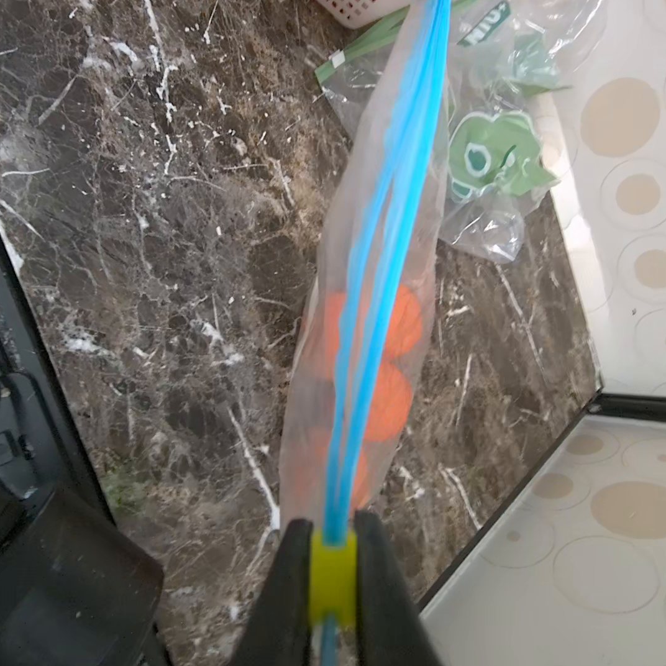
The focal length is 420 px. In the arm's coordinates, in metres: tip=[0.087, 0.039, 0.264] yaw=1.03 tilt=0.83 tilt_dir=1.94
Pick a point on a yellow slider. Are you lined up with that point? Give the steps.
Yellow slider: at (332, 574)
Spot straight below the gripper: (139, 420)
Offset right in the image ~ -0.008 m (measured parallel to the ground, though from here the point appears right of the landing spot)
Offset up in the image ~ -0.002 m
Image right, in the arm's axes = (cos(yaw), sin(yaw)) = (cos(1.03), sin(1.03)) = (0.515, 0.857)
Image up, in the arm's axes = (-sin(yaw), cos(yaw)) = (-0.857, 0.515)
Move = offset right * image right + offset up * image up = -0.008 * (0.515, 0.857) + (-0.002) * (-0.857, 0.515) = (-0.002, -0.008) m
Goal = tip + move = (0.087, 0.039) + (-0.002, -0.008) = (0.085, 0.031) m
Length of the move = sqrt((-0.002)**2 + (-0.008)**2) = 0.008 m
Lined up (within 0.02 m)? 0.008 < 0.02, so yes
